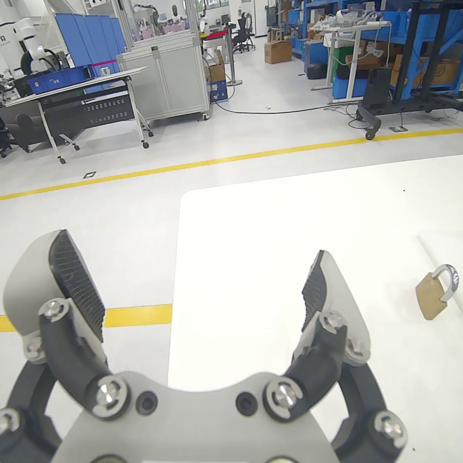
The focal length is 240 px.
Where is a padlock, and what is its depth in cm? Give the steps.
Pixel: (434, 296)
Endpoints: (423, 278), (448, 300)
Size in the image = sqrt((448 - 423)^2 + (300 - 278)^2) = 33 px
Actual size ≈ 3.4 cm
Distance from the camera = focal length * actual size / size in the image = 240 * 3.4 / 33 = 24.7 cm
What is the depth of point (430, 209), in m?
0.365
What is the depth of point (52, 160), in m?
2.819
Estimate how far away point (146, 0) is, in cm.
262.8
